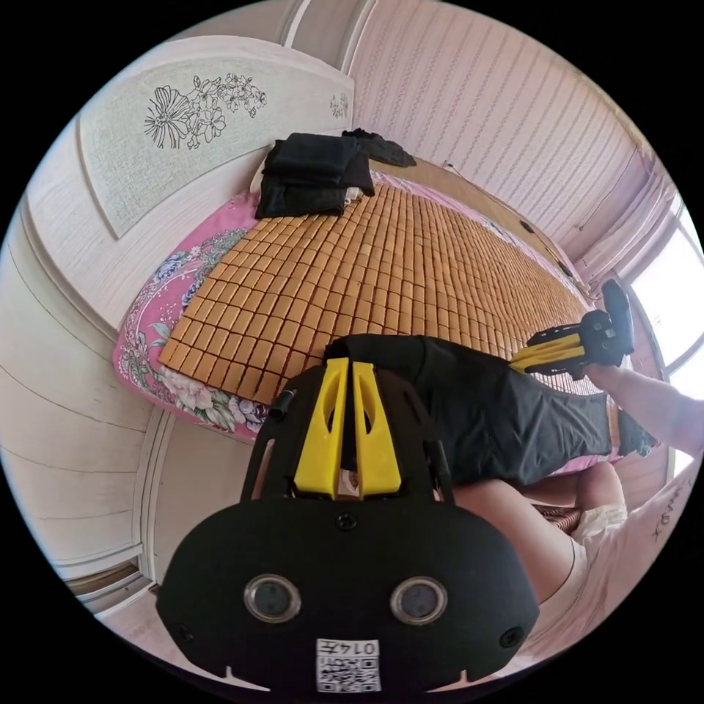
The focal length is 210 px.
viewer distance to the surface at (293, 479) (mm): 62
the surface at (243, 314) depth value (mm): 292
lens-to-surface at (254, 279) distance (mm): 323
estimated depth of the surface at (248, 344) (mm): 277
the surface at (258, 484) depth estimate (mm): 61
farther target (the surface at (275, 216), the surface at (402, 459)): surface at (275, 216)
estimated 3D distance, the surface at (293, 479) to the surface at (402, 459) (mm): 39
